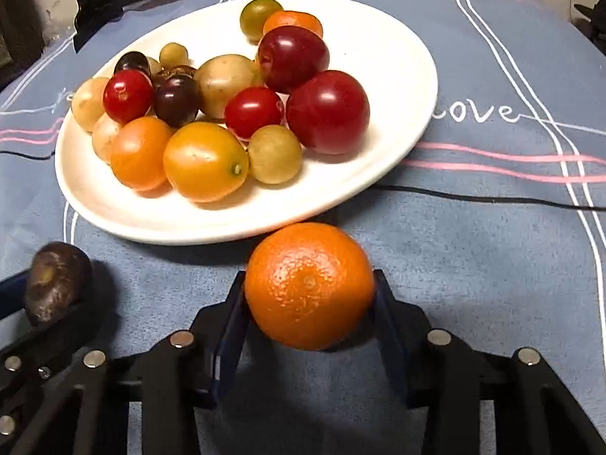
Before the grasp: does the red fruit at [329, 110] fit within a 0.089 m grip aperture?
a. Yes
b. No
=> a
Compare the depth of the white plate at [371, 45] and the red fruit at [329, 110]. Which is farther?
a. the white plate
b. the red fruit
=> a
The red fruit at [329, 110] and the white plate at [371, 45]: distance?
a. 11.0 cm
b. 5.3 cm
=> a
